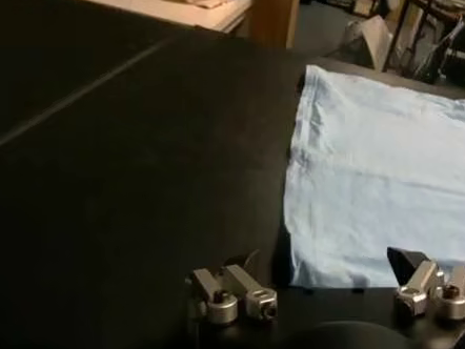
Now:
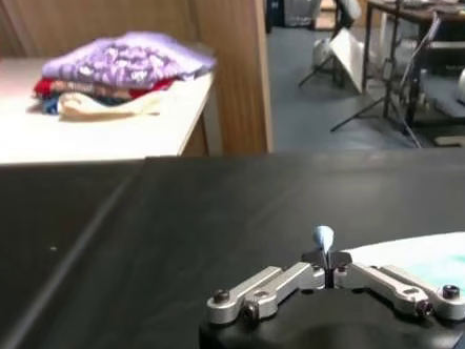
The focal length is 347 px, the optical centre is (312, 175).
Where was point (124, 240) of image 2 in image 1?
[177, 56]
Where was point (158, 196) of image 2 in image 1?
[201, 44]
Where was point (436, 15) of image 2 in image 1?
[461, 18]
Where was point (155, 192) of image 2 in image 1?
[199, 42]
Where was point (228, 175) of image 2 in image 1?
[251, 49]
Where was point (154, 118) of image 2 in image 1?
[202, 10]
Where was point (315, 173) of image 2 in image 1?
[311, 64]
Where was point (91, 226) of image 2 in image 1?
[155, 45]
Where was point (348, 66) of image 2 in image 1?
[373, 50]
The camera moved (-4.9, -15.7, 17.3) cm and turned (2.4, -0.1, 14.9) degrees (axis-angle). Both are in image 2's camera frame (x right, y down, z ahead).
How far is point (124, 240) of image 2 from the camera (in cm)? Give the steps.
Match in image 1: (177, 56)
Lens distortion: small
Corrected for the turn = (177, 56) rotated by (-2.4, 0.1, -14.9) degrees = (155, 110)
Parallax in y = 110 - 240 = -130 px
Pixels from centre = 110 - 175 = -65 px
Depth = (focal length × move down - pixels from centre × move ahead) / parallax = (347 × (-15.7) - (-65) × 17.3) / (-130) = (-5447.9 - (-1124.5)) / (-130) = -4323.4 / (-130) = 33.3 cm
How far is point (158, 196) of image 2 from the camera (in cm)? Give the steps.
Match in image 1: (201, 44)
Lens distortion: small
Corrected for the turn = (201, 44) rotated by (-2.4, 0.1, -14.9) degrees = (175, 92)
Parallax in y = 92 - 196 = -104 px
Pixels from centre = 92 - 175 = -83 px
Depth = (focal length × move down - pixels from centre × move ahead) / parallax = (347 × (-15.7) - (-83) × 17.3) / (-104) = (-5447.9 - (-1435.9)) / (-104) = -4012 / (-104) = 38.6 cm
